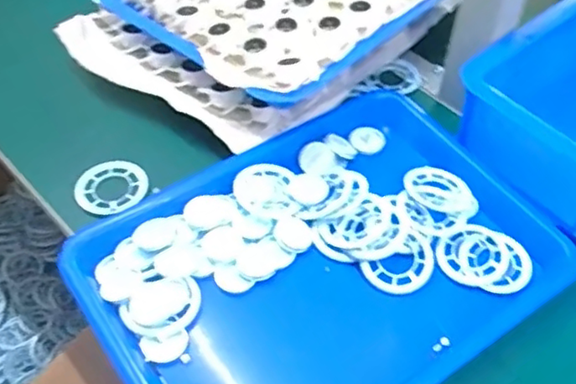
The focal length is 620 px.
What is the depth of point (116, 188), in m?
0.526
